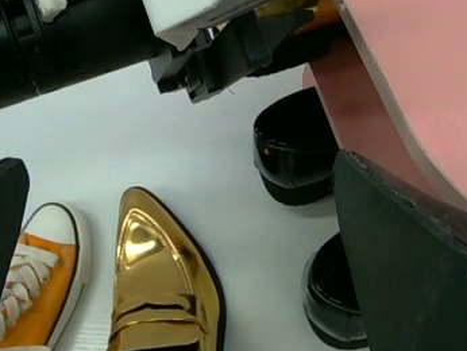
If the shiny gold loafer slid into the glossy black shoe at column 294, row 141, which way would the glossy black shoe get knocked from the camera's view, right or left?
right

After a horizontal mirror of the image, is the shiny gold loafer found to the left or right of the orange sneaker?
left

Using column numbers that increase to the right, is the column of the glossy black shoe the bigger number compared with the orange sneaker?
yes

If a banner gradually covered the image from the top down, which of the glossy black shoe or the shiny gold loafer would be hidden first?
the glossy black shoe

